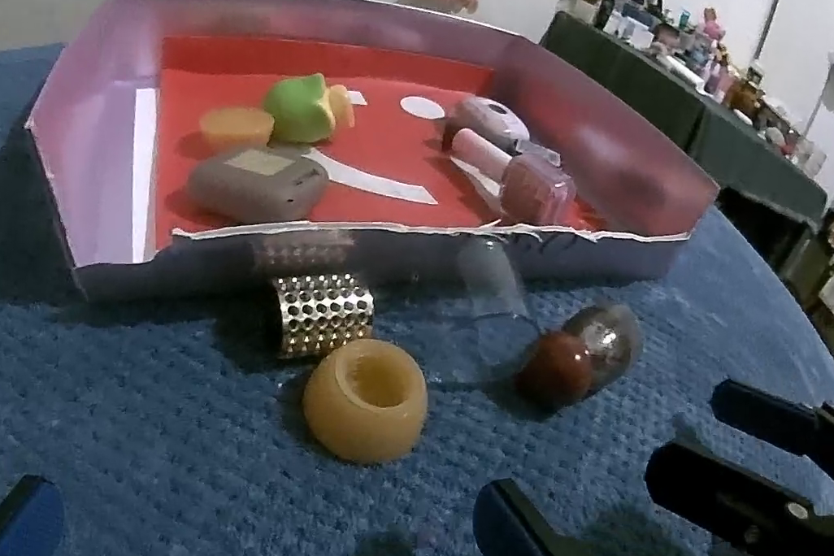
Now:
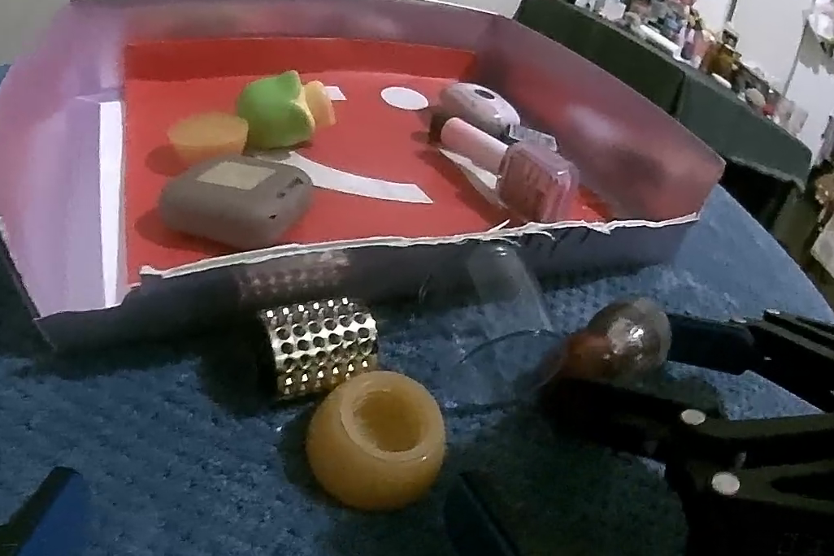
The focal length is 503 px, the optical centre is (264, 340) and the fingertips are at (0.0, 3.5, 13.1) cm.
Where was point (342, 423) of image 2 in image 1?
[337, 381]
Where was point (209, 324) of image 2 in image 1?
[225, 290]
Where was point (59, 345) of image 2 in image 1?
[91, 295]
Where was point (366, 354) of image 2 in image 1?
[362, 324]
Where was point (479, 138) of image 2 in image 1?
[487, 149]
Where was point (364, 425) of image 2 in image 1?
[356, 385]
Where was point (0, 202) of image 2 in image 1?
[52, 165]
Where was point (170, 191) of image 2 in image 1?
[197, 173]
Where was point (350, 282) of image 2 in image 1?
[353, 261]
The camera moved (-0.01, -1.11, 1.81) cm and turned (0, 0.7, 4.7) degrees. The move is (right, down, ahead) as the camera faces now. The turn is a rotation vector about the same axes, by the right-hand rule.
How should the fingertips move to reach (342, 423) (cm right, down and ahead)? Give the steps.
Same point in image 1: (337, 381)
Lens distortion: small
Corrected for the turn = (337, 381) rotated by (0, -0.7, -4.7) degrees = (334, 375)
Parallax in y = 375 - 423 = -48 px
Pixels from centre = 375 - 340 = 35 px
Depth = (focal length * move down - pixels from centre * move ahead) / parallax = (503 * (-1.11) - 35 * 1.81) / (-48) = (-558.33 - 63.35) / (-48) = -621.68 / (-48) = 13.0 cm
Right of the camera = (x - centre x) * depth / focal length = (342 - 264) * 13.0 / 503 = 2.0 cm
Down from the camera = (y - centre y) * depth / focal length = (423 - 340) * 13.0 / 503 = 2.1 cm
From the fingertips = (right, down, depth) - fingertips = (2.0, 2.1, 13.0) - (0.0, 3.5, 13.1) = (2.0, -1.4, -0.1) cm
Between the fingers? maybe
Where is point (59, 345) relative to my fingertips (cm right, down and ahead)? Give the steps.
Same point in image 1: (91, 295)
Lens distortion: too large to triangulate
Estimated depth ~ 14.1 cm
Right of the camera ~ -6.1 cm
Down from the camera ~ 0.2 cm
From the fingertips = (right, down, depth) - fingertips = (-6.1, 0.2, 14.1) - (0.0, 3.5, 13.1) = (-6.1, -3.3, 1.0) cm
Between the fingers? no
